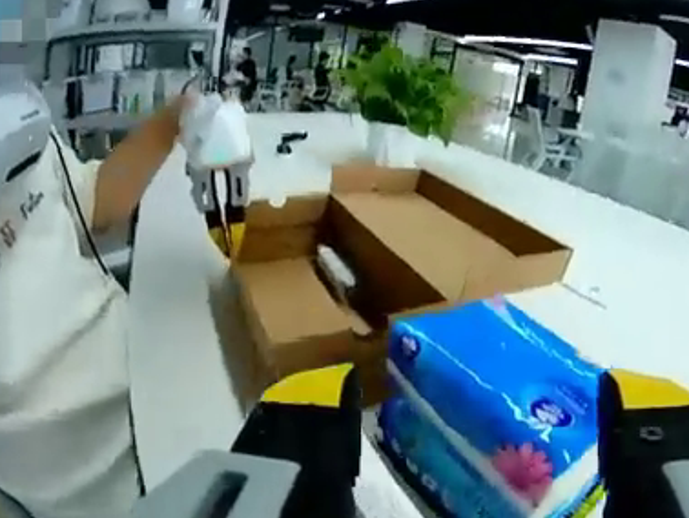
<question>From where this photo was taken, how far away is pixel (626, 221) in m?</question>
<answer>0.784 m.</answer>
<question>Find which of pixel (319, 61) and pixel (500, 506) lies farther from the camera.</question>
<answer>Pixel (319, 61).</answer>
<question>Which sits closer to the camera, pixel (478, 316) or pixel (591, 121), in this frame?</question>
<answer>Pixel (478, 316).</answer>
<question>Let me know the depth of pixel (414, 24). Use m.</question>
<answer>4.907 m.</answer>
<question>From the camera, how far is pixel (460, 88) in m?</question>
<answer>0.878 m.</answer>
